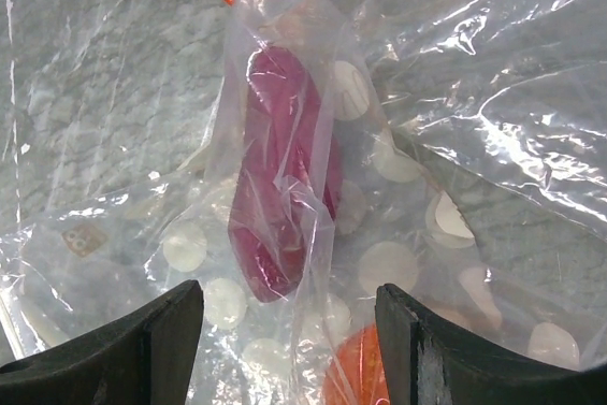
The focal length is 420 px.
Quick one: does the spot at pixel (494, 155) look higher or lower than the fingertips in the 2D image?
higher
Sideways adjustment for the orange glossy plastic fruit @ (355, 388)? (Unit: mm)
right 26 millimeters
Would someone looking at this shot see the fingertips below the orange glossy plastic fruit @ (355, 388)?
no
